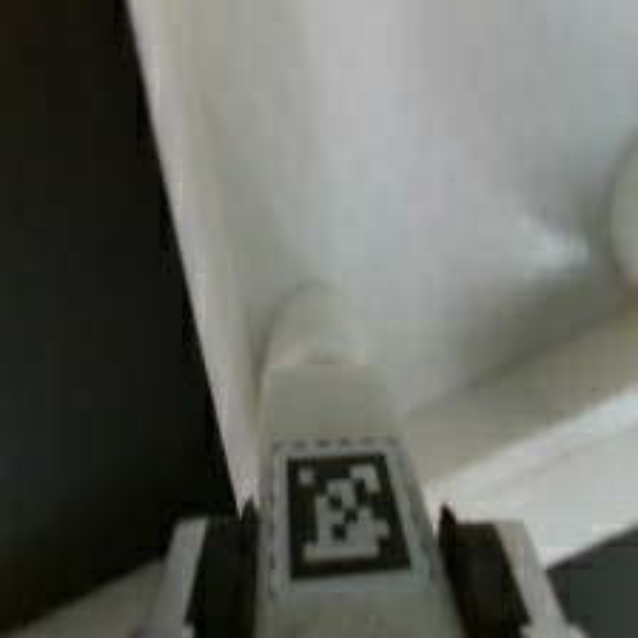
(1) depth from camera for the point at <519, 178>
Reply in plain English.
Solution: It's about 143 mm away.
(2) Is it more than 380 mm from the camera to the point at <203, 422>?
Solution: No
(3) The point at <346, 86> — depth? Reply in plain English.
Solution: The camera is 135 mm from the point at <346, 86>.
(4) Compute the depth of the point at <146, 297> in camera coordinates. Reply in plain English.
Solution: The point at <146, 297> sits about 145 mm away.
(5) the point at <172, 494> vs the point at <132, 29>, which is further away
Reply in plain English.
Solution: Looks like the point at <172, 494>.
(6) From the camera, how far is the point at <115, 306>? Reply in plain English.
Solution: Close to 145 mm.
